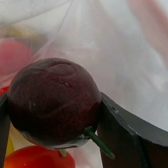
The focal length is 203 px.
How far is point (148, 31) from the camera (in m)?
0.212
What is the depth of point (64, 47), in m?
0.243
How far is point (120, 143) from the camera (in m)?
0.090
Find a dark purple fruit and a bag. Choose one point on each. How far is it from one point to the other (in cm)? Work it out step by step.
Dark purple fruit: at (55, 100), depth ≈ 10.6 cm
Bag: at (48, 0), depth ≈ 24.6 cm
Offset in the image plane ≈ 10.0 cm
Depth offset = 24.6 − 10.6 = 14.0 cm
Distance = √(offset in the image plane² + depth offset²) = √(10.0² + 14.0²) = 17.2 cm
